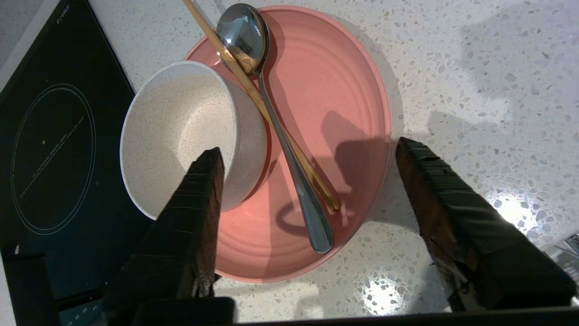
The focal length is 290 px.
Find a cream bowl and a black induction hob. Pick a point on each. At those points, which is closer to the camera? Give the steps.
Cream bowl: pixel (181, 131), depth ≈ 26.7 cm
Black induction hob: pixel (45, 158), depth ≈ 37.5 cm
Compare the depths: 26.7 < 37.5
Closer: cream bowl
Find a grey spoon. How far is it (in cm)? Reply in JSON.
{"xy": [289, 158], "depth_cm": 21.3}
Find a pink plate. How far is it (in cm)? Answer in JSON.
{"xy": [326, 113], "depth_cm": 21.3}
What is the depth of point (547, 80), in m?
0.15
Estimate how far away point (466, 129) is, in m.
0.17
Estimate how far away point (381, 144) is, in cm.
18.3
